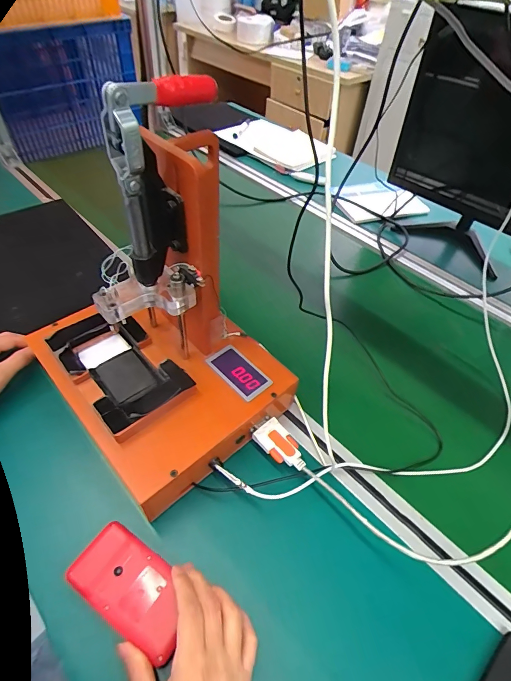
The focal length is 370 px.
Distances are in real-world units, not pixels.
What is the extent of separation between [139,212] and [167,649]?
1.247ft

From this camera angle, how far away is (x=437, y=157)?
1121mm

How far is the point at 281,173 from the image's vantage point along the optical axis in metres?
1.042

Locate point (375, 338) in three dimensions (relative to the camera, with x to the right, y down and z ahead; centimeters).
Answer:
(19.6, -0.4, 60.7)

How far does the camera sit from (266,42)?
7.623 feet

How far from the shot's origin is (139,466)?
0.371 m

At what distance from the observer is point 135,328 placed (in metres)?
0.478

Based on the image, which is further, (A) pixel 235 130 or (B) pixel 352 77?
(B) pixel 352 77

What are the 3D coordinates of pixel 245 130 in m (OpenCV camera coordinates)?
(-0.032, -0.681, 1.209)

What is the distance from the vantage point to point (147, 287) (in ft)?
1.278

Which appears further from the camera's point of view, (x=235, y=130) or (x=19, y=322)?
(x=235, y=130)

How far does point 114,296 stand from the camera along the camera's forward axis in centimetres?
37.1

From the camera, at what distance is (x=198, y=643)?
11.61 inches

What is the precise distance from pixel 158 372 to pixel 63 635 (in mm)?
260

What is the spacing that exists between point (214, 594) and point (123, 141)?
0.387m

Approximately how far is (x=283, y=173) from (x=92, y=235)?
0.574 metres

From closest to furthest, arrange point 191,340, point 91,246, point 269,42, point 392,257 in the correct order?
point 191,340
point 91,246
point 392,257
point 269,42

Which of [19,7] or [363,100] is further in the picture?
[363,100]

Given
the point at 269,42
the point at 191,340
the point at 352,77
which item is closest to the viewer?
the point at 191,340

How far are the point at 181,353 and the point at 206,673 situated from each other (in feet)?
1.006

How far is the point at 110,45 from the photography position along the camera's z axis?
1484 mm

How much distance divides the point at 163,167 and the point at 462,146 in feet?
3.682

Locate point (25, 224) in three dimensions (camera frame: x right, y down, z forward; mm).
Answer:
(-483, -245, 782)
